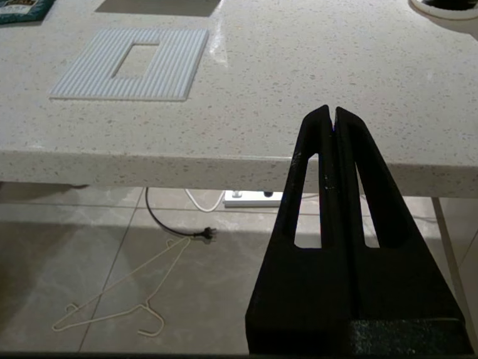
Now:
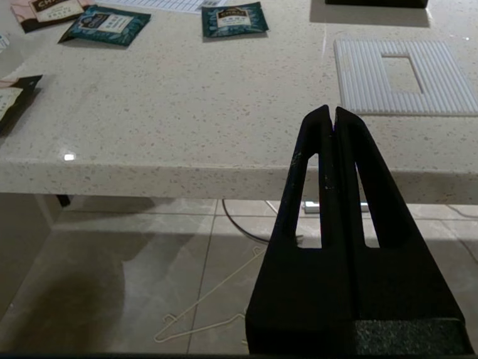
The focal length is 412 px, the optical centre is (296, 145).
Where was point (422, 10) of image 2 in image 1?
[216, 0]
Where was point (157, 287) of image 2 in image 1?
[66, 277]
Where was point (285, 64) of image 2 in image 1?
[33, 51]
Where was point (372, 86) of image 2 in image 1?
[98, 72]
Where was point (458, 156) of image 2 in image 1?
[125, 138]
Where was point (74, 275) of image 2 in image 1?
out of view
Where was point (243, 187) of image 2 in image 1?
out of view
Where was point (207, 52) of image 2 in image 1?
out of view
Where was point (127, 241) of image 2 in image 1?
[44, 232]
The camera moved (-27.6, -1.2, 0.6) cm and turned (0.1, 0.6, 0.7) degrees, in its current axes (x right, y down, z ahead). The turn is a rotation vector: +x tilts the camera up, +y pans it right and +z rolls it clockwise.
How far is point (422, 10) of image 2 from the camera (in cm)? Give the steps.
Same point in image 1: (216, 0)
Lens distortion: small
Without the rotation = (216, 0) rotated by (-0.1, -0.6, -0.7) degrees = (210, 2)
Shift in x = 210 − 422 = -212 px
Pixels from centre = 210 − 296 = -86 px
Depth = (focal length × move right − pixels from centre × move ahead) ÷ shift = (412 × (-27.6) − (-86) × 0.6) ÷ (-212) = (-11371.2 − (-51.6)) ÷ (-212) = -11319.6 ÷ (-212) = 53.4 cm
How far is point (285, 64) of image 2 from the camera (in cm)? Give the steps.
Same point in image 1: (33, 51)
Lens distortion: small
Without the rotation = (33, 51) rotated by (-0.1, -0.6, -0.7) degrees = (26, 54)
Shift in x = 26 − 285 = -259 px
Pixels from centre = 26 − 296 = -270 px
Depth = (focal length × move right − pixels from centre × move ahead) ÷ shift = (412 × (-27.6) − (-270) × 0.6) ÷ (-259) = (-11371.2 − (-162)) ÷ (-259) = -11209.2 ÷ (-259) = 43.3 cm
